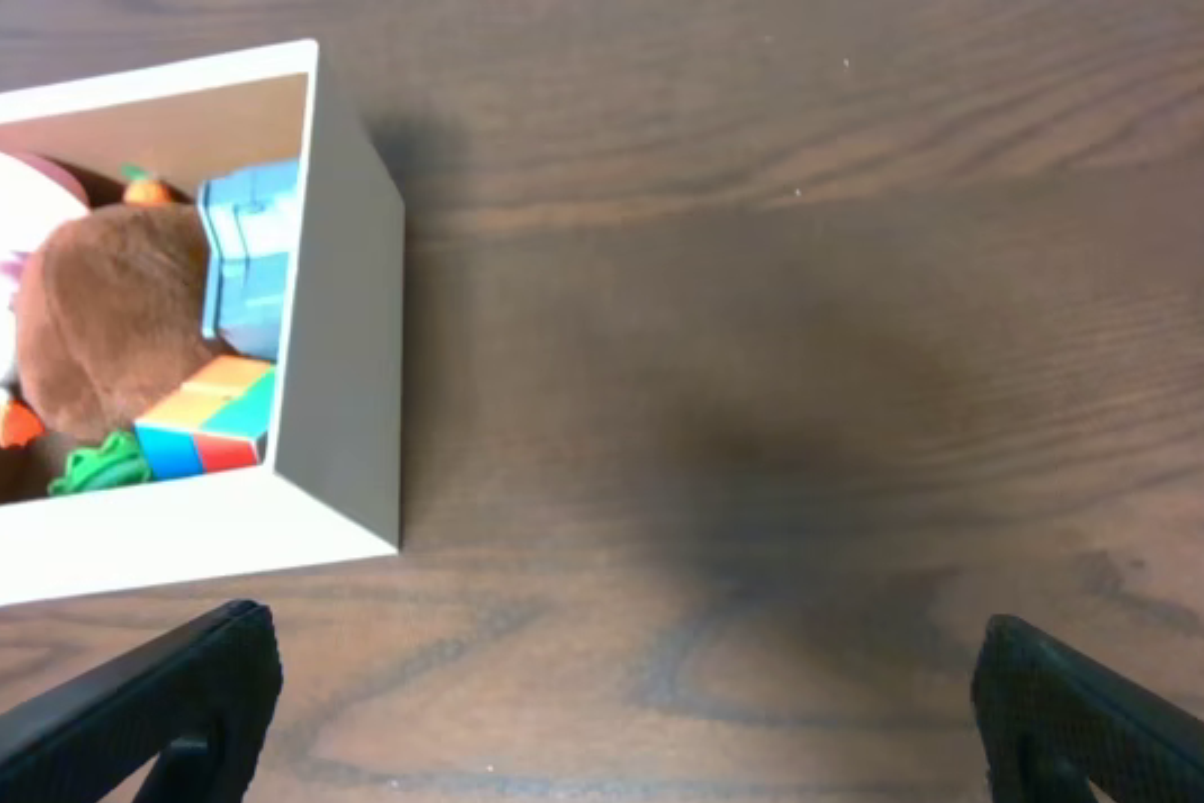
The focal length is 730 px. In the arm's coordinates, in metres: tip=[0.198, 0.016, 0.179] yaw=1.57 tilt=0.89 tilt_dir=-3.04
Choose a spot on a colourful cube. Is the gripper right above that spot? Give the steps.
Colourful cube: at (203, 428)
Going straight down, the gripper lands at: (681, 727)
Error right in the picture ≈ -0.158 m
Error up in the picture ≈ 0.091 m
Picture right, in the arm's axes = (cos(yaw), sin(yaw)) = (cos(1.57), sin(1.57)) = (0.001, 1.000)
Picture up, in the arm's axes = (-sin(yaw), cos(yaw)) = (-1.000, 0.001)
Move = error right × picture right + error up × picture up = -0.158 × (0.001, 1.000) + 0.091 × (-1.000, 0.001) = (-0.091, -0.158) m
Goal = tip + move = (0.198, 0.016) + (-0.091, -0.158) = (0.107, -0.142) m
Distance to move = √((-0.091)² + (-0.158)²) = 0.182 m
Lined up (within 0.02 m)? 0.182 ≥ 0.02, so no
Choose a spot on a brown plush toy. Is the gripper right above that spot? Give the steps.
Brown plush toy: at (113, 347)
Going straight down, the gripper lands at: (681, 727)
Error right in the picture ≈ -0.199 m
Error up in the picture ≈ 0.123 m
Picture right, in the arm's axes = (cos(yaw), sin(yaw)) = (cos(1.57), sin(1.57)) = (0.001, 1.000)
Picture up, in the arm's axes = (-sin(yaw), cos(yaw)) = (-1.000, 0.001)
Move = error right × picture right + error up × picture up = -0.199 × (0.001, 1.000) + 0.123 × (-1.000, 0.001) = (-0.123, -0.199) m
Goal = tip + move = (0.198, 0.016) + (-0.123, -0.199) = (0.075, -0.183) m
Distance to move = √((-0.123)² + (-0.199)²) = 0.234 m
Lined up (within 0.02 m)? 0.234 ≥ 0.02, so no
